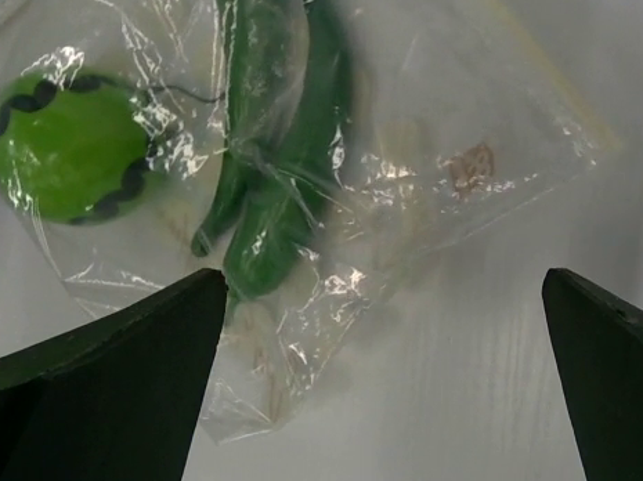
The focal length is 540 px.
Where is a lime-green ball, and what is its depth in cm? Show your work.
Location: (67, 147)
Opposite edges: (62, 79), (73, 222)
Size in the image = sqrt((73 - 62)^2 + (222 - 79)^2) = 143 px
Real size ≈ 6.9 cm
Distance = focal length * real size / size in the image = 540 * 6.9 / 143 = 26.1 cm
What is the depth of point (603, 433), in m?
0.109
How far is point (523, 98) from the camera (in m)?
0.229
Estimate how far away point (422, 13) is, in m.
0.248
